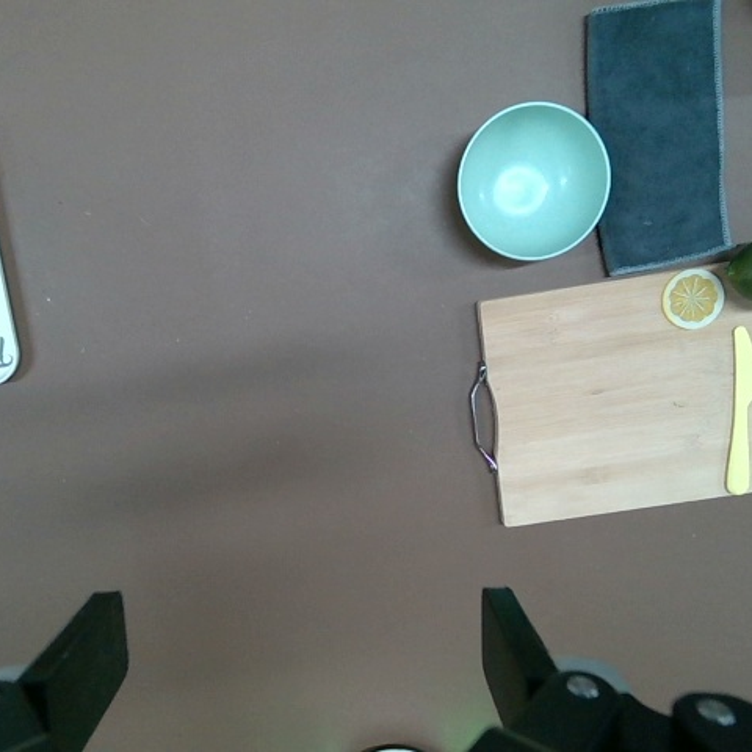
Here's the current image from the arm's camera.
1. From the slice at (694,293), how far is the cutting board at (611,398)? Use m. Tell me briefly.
Roughly 0.13 m in a straight line.
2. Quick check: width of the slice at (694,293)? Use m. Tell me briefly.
Around 0.06 m across.
